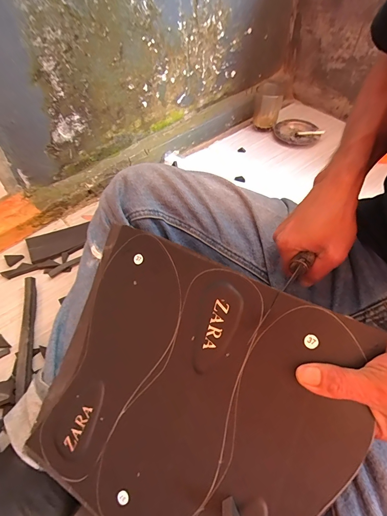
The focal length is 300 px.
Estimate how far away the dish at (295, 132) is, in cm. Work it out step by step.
Edge pixels: (272, 129), (324, 132)
Actual span: about 13.6 cm
Apparent span = sqrt((324 - 272)^2 + (132 - 129)^2) = 52 px
Distance from the camera = focal length * actual span / apparent span = 300 * 13.6 / 52 = 78.5 cm
